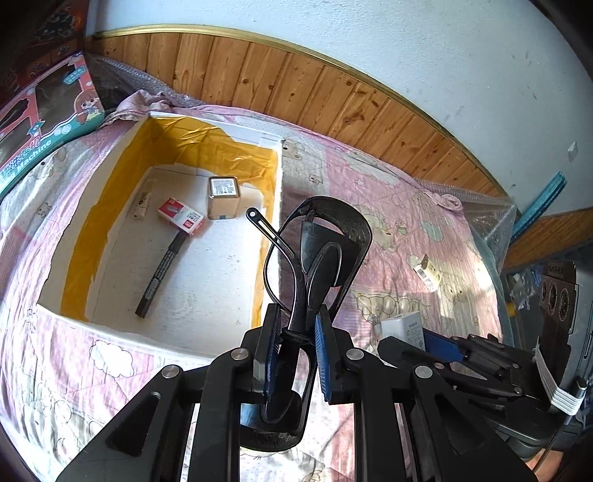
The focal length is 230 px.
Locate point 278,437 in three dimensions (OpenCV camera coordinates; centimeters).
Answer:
(-1.0, 9.8, 9.0)

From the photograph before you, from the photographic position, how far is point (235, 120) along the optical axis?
49.6 cm

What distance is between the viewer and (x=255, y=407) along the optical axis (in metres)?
0.092

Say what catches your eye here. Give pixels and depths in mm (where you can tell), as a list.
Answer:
- tin [222,198]: 313 mm
- box [274,192]
- red packet [181,217]: 305 mm
- marker [163,270]: 261 mm

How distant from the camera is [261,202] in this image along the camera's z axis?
39.1cm

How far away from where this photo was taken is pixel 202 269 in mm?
296

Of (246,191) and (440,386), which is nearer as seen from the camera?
(440,386)

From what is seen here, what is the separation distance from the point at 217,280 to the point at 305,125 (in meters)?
0.483

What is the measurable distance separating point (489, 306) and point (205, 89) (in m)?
1.081

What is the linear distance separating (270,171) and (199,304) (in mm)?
234

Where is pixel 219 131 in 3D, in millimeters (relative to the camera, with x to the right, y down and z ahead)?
(-116, -181, 298)

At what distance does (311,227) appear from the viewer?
0.116m

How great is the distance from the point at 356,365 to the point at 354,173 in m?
0.567

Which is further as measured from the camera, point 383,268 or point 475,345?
point 383,268

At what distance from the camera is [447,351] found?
5.45 inches

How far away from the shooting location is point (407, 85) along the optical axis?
0.421m

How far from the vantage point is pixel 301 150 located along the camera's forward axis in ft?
1.731

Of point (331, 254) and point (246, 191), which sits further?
point (246, 191)
